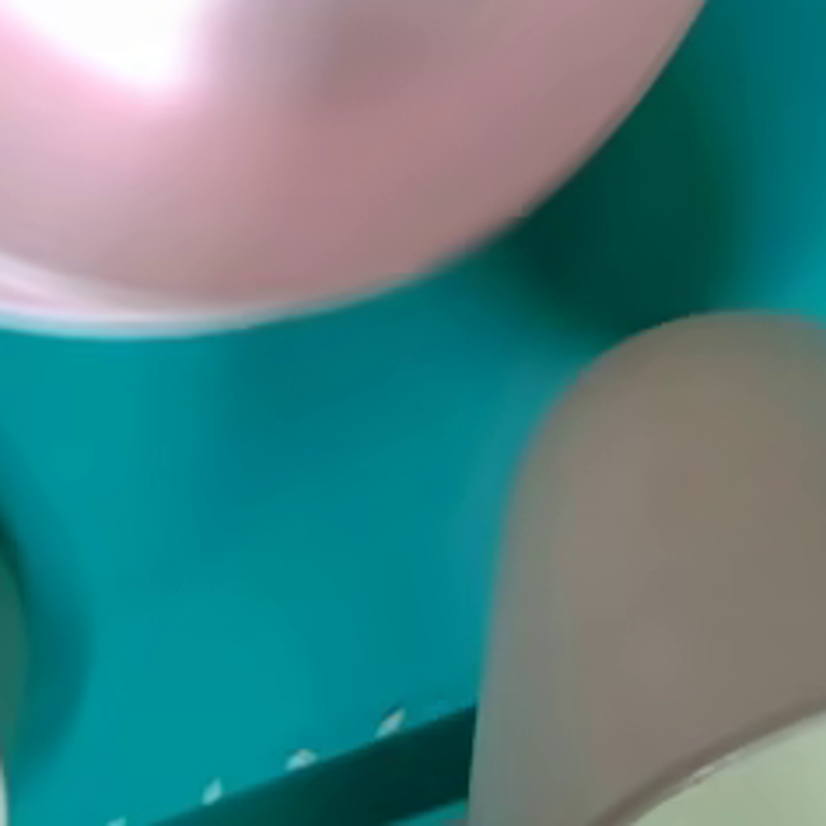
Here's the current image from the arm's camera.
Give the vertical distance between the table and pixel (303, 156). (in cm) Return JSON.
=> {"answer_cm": 2.1}
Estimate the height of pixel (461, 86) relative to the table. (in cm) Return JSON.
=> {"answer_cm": 2.1}
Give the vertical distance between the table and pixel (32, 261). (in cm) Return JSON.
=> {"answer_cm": 5.1}
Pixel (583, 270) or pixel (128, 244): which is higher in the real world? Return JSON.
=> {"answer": "pixel (128, 244)"}
